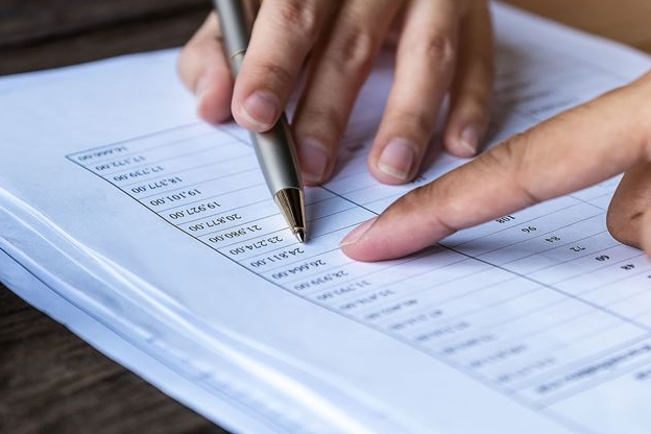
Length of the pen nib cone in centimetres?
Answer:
2.1 cm.
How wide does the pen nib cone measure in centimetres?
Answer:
0.9 cm.
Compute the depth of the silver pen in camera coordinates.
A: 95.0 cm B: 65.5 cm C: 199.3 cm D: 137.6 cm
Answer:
B
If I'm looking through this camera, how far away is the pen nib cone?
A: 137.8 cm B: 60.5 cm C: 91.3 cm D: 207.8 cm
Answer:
B
